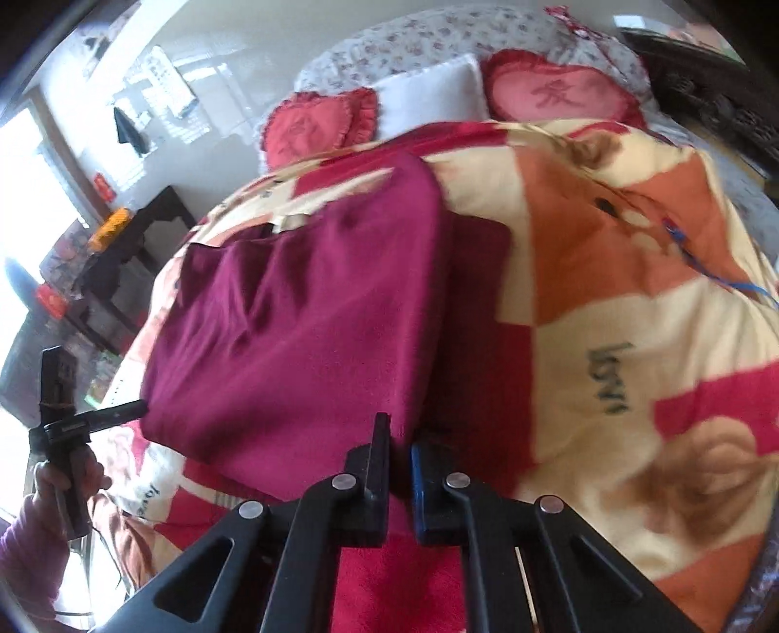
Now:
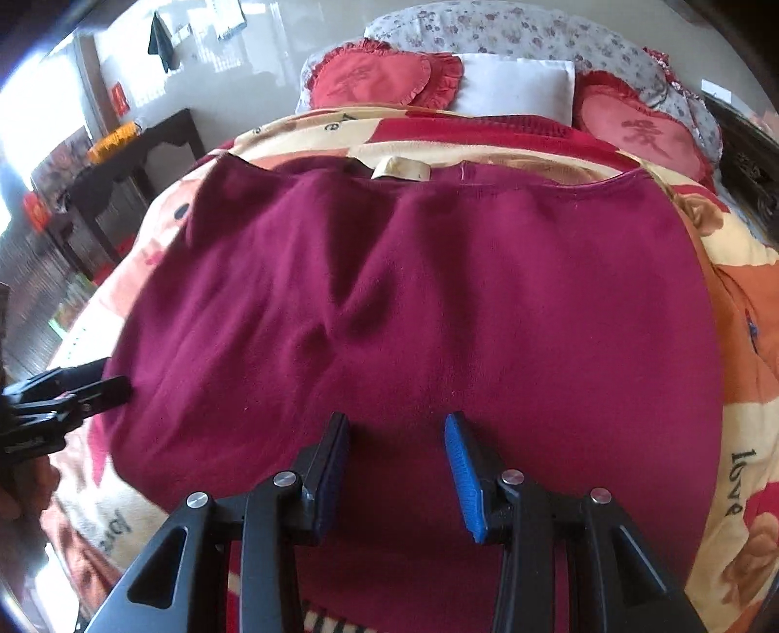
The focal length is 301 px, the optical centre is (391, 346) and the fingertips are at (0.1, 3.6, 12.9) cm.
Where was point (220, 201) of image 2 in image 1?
[193, 274]
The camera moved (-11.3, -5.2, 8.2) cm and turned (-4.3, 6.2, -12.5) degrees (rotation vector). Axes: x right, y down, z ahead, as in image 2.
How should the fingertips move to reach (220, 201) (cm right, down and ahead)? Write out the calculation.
Same point in image 1: (193, 274)
Lens distortion: too large to triangulate
Estimated depth ≈ 18.0 cm
Right of the camera ≈ -12.9 cm
Down from the camera ≈ -10.9 cm
From the fingertips = (right, down, depth) - fingertips = (-12.9, -10.9, 18.0) - (0.1, 3.6, 12.9) = (-13.0, -14.5, 5.1) cm
If I closed now, would that point be between the fingertips? no
